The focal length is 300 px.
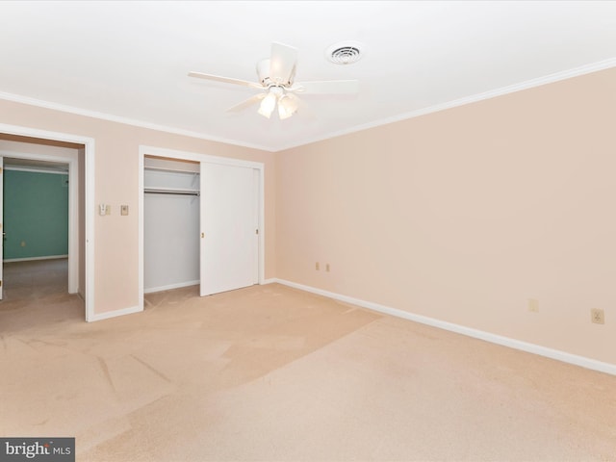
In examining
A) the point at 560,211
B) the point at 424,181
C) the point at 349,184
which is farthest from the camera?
the point at 349,184

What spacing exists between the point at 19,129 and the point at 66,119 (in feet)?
1.43

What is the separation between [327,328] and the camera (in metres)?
3.39

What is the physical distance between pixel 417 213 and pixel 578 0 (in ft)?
7.20

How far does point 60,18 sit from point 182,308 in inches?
127

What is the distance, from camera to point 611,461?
1.57 m

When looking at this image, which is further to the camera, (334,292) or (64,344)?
(334,292)

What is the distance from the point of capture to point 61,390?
2.17 meters

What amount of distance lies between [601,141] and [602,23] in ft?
3.09

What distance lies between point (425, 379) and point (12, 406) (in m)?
2.88

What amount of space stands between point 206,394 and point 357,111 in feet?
10.5

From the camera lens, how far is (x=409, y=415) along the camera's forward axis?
1.94 metres

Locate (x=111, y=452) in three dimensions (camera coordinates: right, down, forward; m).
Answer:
(-1.05, 1.18, 1.60)

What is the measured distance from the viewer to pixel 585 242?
8.32 ft

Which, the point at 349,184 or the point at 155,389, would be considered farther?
the point at 349,184

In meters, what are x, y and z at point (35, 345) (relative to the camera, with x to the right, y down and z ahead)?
(-2.63, 1.10, 2.90)

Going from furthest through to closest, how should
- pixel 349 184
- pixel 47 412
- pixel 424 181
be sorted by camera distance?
pixel 349 184, pixel 424 181, pixel 47 412

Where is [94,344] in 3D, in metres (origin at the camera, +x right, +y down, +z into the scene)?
(-2.09, 1.11, 2.94)

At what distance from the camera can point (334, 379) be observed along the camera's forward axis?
2348 millimetres

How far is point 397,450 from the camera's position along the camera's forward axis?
1644 millimetres

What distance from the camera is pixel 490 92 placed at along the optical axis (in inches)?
117

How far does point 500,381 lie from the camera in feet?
7.61
